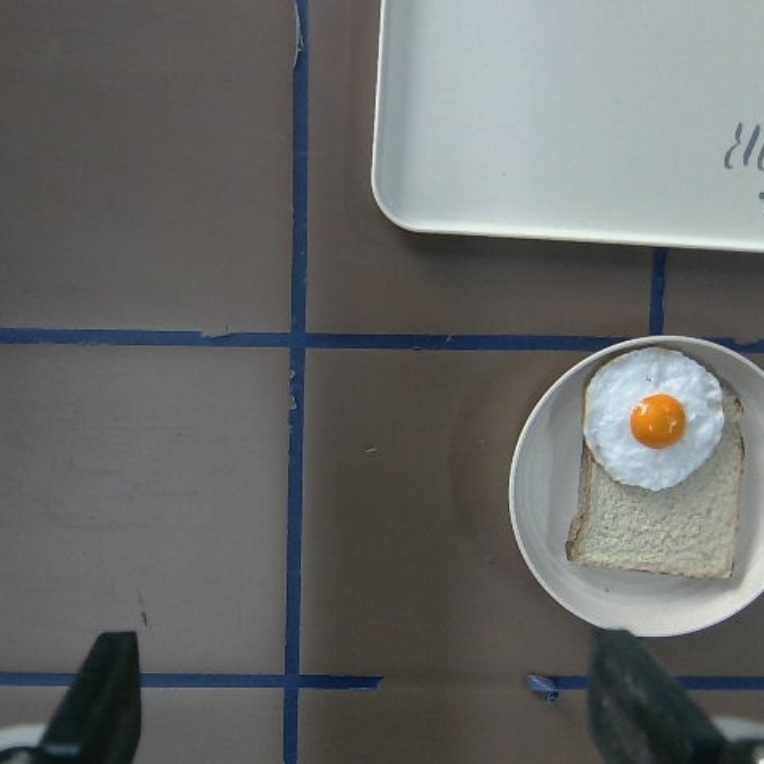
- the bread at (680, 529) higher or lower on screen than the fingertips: Higher.
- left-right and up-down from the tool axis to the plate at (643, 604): Right by 0.221 m, down by 0.131 m.
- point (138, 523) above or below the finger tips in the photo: Above.
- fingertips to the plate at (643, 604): 0.422 m.
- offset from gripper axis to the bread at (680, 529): Right by 0.240 m, down by 0.077 m.
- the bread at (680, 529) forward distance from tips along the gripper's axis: 0.329 m.
